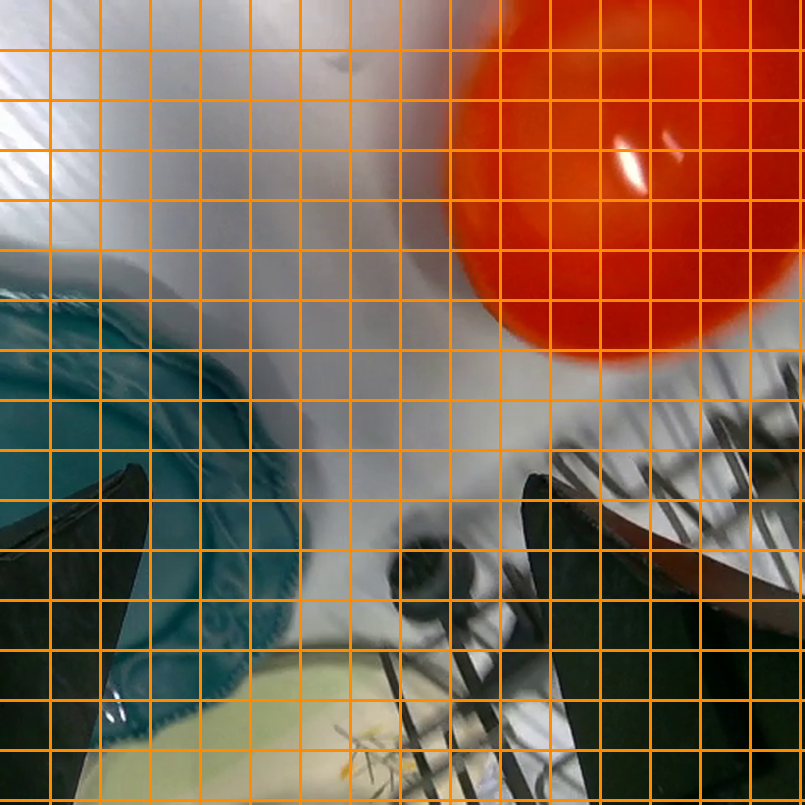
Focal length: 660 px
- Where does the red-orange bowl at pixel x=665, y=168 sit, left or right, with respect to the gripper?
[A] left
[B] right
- B
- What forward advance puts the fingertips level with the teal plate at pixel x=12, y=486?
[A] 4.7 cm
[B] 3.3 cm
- B
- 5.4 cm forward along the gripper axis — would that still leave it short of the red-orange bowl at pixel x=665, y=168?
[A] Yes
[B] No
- A
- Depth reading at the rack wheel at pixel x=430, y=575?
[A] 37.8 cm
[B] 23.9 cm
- B
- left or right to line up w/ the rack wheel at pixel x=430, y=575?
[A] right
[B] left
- A
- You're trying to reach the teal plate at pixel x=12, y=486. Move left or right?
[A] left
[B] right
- A
